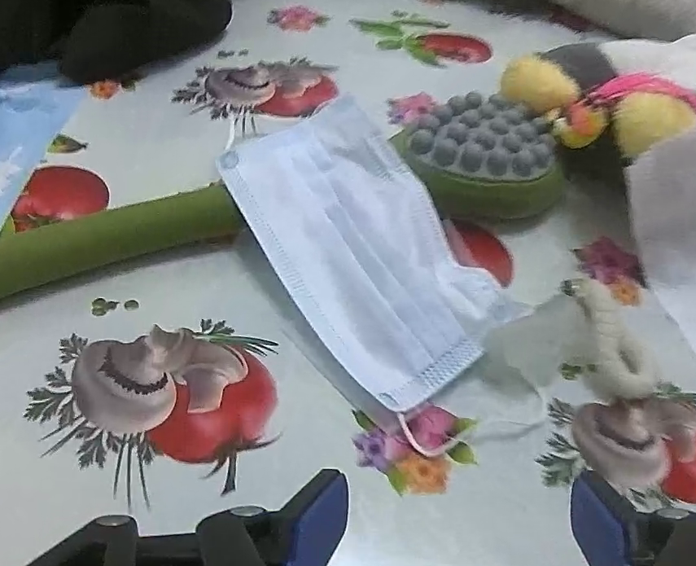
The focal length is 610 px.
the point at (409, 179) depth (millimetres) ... 334
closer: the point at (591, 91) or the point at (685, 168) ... point at (685, 168)
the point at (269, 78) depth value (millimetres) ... 458
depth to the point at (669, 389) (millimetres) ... 314
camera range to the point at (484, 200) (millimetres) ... 363
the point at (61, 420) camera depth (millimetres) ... 261
